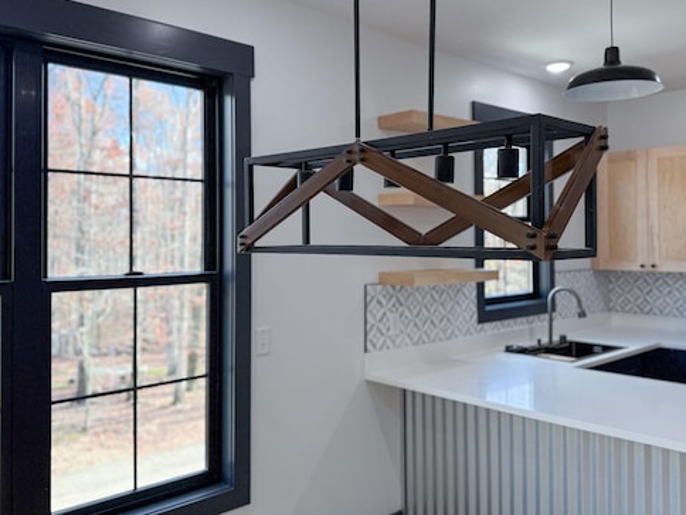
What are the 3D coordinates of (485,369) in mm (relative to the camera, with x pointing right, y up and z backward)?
(693, -542, -3224)

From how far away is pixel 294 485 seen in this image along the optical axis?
9.40ft

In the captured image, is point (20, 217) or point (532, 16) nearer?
point (20, 217)

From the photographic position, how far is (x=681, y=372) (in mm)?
3863

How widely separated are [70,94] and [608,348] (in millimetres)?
3084

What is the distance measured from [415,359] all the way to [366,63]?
1.47 m

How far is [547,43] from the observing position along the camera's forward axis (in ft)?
10.9

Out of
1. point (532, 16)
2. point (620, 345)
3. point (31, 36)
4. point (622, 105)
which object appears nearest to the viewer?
point (31, 36)

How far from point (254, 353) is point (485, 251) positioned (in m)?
1.81

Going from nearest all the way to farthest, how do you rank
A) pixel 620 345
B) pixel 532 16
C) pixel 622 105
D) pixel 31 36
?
pixel 31 36
pixel 532 16
pixel 620 345
pixel 622 105

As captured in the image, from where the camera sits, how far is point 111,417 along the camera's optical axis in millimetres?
2417

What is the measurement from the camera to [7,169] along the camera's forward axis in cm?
215

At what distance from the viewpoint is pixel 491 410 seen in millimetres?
2964

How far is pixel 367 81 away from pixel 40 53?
148cm

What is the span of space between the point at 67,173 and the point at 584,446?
87.0 inches

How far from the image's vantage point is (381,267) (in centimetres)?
322

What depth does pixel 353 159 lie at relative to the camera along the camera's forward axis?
1222mm

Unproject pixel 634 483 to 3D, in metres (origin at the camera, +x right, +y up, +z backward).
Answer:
(1.12, -0.86, -2.55)

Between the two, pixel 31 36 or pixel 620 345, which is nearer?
pixel 31 36

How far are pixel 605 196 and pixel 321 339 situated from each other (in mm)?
2446

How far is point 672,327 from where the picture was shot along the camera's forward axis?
14.5ft

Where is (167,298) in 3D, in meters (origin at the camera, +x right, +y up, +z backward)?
(-0.66, -0.15, -2.55)

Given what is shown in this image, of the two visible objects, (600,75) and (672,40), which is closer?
(600,75)
